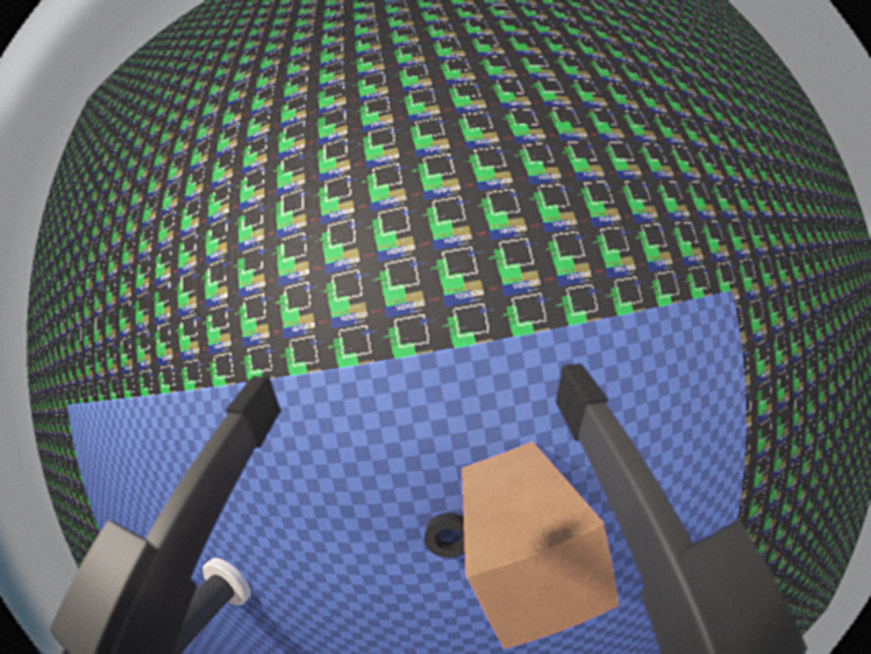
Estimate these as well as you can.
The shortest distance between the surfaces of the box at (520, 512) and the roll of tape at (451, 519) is 15 mm.
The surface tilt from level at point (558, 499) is 90 degrees.
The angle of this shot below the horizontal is 84 degrees.
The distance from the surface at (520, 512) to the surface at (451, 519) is 150 mm.
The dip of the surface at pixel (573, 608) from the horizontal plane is 0 degrees.
